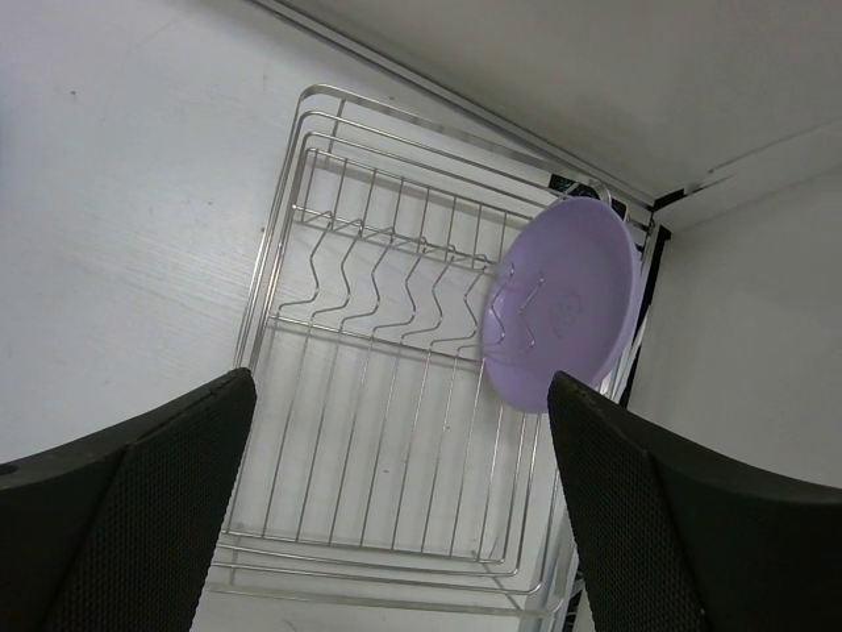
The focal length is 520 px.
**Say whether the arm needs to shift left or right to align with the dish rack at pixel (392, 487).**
That's left.

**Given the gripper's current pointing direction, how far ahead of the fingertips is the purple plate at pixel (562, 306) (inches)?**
9.1 in from the fingertips.

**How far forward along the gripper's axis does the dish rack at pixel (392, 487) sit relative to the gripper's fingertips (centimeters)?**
The dish rack at pixel (392, 487) is 11.6 cm ahead.

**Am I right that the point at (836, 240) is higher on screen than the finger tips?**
Yes.

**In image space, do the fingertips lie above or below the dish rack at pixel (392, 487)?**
In the photo, the fingertips are above the dish rack at pixel (392, 487).

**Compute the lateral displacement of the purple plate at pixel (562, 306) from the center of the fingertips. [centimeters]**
Close to 13.5 cm right.

